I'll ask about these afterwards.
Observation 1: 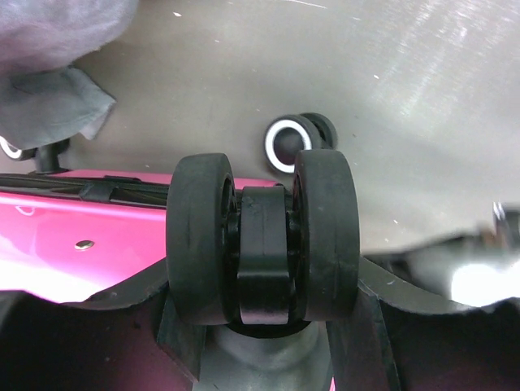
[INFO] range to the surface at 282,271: 9.3cm
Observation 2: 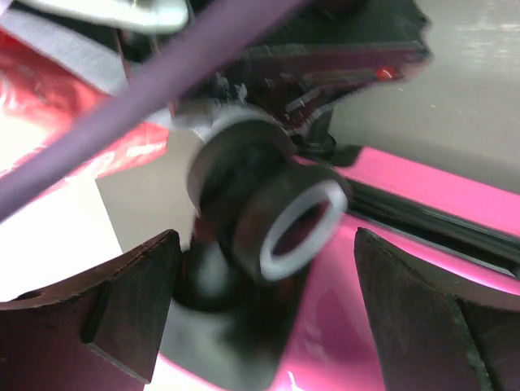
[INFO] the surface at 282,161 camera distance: 14.1cm
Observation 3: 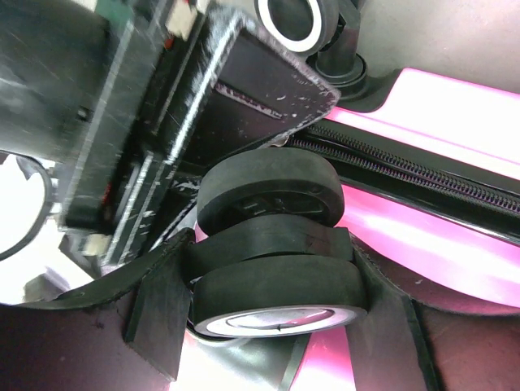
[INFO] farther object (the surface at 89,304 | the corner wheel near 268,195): The corner wheel near 268,195
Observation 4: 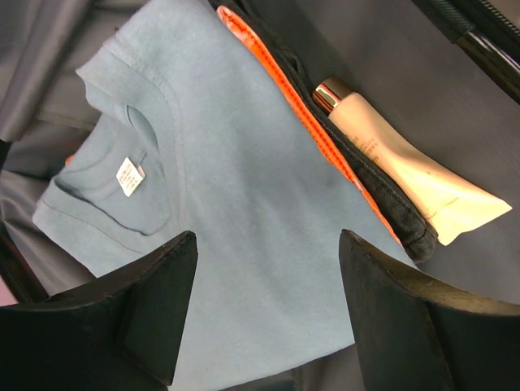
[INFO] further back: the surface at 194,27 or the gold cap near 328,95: The gold cap near 328,95
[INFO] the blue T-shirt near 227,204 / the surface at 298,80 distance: 10.3cm
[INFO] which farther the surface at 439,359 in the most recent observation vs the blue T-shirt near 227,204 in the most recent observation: The blue T-shirt near 227,204 in the most recent observation
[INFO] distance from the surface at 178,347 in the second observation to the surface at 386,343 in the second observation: 9.4cm
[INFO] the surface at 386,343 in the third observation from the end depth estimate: 10.9cm
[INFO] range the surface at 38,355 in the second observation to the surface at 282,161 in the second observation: 10.6cm
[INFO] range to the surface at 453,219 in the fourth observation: 20.6cm
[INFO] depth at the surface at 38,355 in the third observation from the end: 6.0cm
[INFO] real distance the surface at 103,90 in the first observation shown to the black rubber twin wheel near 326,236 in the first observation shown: 37.4cm
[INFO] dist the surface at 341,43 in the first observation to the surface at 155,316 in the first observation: 29.4cm
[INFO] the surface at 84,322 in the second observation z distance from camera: 7.3cm
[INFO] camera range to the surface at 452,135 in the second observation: 25.2cm
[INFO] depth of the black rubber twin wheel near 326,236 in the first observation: 8.6cm
